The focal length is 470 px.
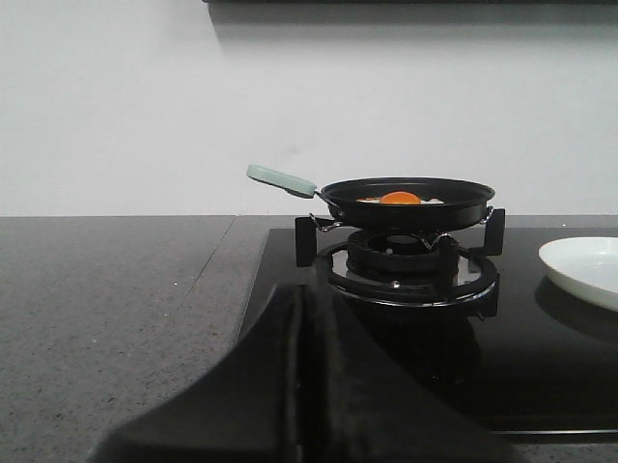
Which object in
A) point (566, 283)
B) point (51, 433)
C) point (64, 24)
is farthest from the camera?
point (64, 24)

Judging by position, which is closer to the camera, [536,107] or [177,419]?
[177,419]

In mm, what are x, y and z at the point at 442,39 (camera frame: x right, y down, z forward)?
(191, -246, 685)

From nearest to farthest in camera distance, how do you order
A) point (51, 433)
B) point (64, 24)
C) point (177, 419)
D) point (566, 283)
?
1. point (177, 419)
2. point (51, 433)
3. point (566, 283)
4. point (64, 24)

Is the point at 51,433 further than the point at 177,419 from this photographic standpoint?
Yes

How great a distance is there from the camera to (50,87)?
0.695 m

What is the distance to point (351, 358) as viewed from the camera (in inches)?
3.25

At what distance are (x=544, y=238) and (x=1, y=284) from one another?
1.999 feet

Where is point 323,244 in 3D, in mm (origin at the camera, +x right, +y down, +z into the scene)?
(17, 43, 581)

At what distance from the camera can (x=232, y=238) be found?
620 mm

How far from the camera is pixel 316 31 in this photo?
26.76 inches

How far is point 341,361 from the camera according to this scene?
0.269ft

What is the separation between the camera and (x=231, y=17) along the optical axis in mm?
673

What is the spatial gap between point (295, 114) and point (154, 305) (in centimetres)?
38.6

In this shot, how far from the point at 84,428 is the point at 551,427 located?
25.4 cm

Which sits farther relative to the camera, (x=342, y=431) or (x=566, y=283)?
(x=566, y=283)

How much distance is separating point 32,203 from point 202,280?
423 millimetres

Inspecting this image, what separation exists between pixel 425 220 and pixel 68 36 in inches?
22.88

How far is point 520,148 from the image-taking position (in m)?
0.729

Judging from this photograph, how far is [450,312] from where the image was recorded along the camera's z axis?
0.393m

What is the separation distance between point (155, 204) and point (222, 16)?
0.299 metres

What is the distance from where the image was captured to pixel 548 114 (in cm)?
71.6

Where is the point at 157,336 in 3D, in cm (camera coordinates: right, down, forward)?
(-11.7, 9.7, 36.7)
